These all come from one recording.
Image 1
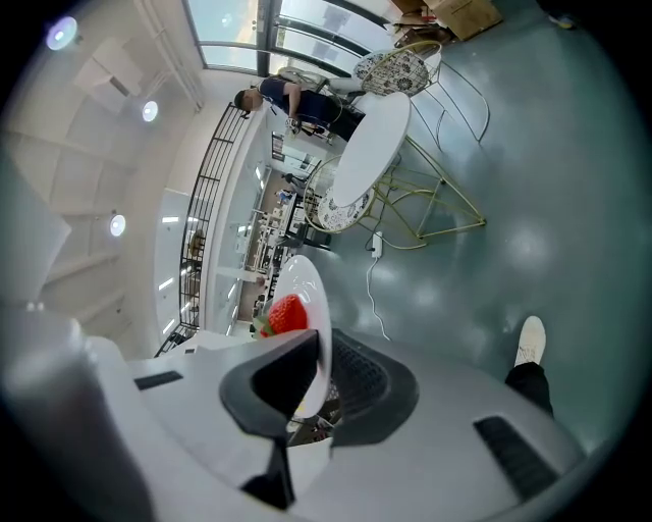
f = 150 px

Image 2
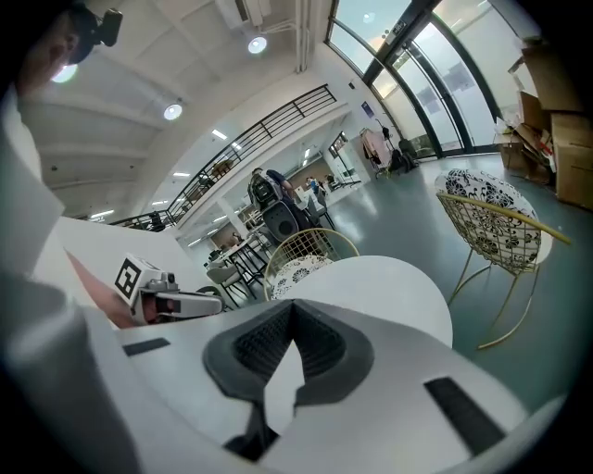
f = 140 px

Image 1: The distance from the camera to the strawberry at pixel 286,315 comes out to 0.13 m.
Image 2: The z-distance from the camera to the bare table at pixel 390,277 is 0.31 m.
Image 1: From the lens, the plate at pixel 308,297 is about 0.13 m away.
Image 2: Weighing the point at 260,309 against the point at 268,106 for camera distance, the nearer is the point at 260,309.
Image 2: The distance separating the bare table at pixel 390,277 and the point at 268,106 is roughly 5.43 m.
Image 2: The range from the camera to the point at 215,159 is 4.21 m.
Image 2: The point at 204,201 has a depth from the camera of 4.37 m.
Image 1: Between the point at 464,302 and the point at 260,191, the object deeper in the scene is the point at 260,191.
